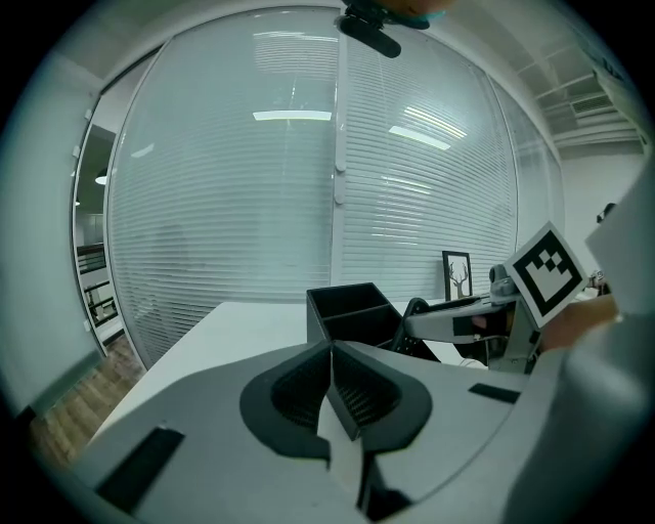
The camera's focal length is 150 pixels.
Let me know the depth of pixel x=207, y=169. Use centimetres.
37.9 cm
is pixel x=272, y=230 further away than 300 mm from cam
Yes
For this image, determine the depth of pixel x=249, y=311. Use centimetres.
42.0 cm
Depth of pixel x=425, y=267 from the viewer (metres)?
0.535 m
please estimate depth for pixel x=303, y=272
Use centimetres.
48.4 cm
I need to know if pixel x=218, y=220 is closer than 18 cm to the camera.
No
